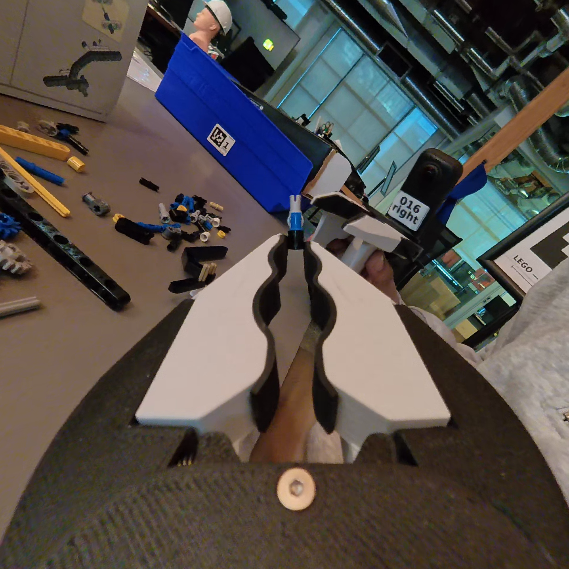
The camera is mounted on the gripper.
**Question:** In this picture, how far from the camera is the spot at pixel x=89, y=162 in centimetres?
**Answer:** 24.7

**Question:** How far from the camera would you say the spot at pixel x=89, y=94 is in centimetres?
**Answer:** 28.0

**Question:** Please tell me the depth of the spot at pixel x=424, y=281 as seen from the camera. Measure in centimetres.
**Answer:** 438.9

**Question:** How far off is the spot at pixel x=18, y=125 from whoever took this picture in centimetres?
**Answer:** 20.8

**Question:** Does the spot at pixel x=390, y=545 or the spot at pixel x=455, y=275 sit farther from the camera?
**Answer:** spot at pixel x=455, y=275

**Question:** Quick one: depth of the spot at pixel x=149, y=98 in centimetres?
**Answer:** 48.1

